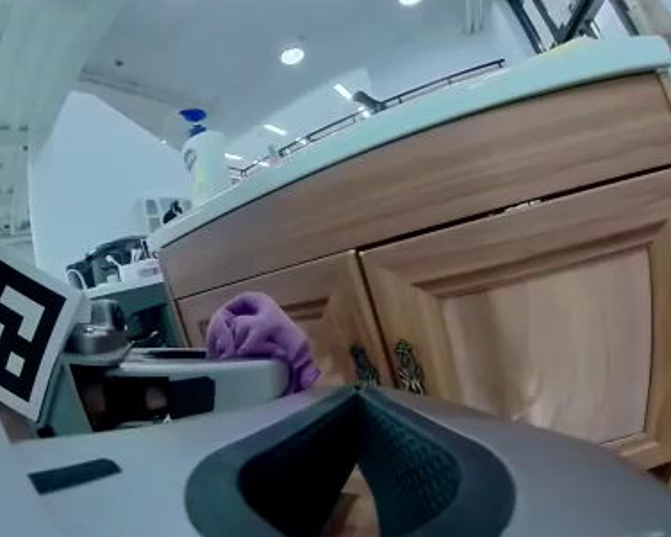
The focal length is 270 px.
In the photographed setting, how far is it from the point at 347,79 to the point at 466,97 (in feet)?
21.301

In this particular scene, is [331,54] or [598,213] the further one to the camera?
[331,54]

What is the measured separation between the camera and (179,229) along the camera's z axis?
0.317 metres

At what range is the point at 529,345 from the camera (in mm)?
177

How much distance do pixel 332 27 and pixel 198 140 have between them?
5.866 metres

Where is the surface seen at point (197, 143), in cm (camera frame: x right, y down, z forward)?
(-21.9, -19.2, 38.0)

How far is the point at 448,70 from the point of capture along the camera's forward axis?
176.73 inches

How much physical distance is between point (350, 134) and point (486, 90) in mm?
108

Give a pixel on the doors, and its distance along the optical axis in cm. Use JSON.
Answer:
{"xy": [546, 304], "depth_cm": 16.7}

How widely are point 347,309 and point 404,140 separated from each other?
0.147 m

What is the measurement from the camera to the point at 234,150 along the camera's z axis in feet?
20.206

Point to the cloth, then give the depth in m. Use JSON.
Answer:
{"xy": [261, 332], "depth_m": 0.172}

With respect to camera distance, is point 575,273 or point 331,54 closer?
point 575,273

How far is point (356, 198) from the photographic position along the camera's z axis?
0.213 metres

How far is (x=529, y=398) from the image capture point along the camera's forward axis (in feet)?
0.599

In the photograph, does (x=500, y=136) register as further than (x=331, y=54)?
No

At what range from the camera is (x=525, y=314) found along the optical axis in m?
0.175

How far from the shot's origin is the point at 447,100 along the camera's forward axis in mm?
165

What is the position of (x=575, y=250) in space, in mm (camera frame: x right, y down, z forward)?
(168, -12, 148)
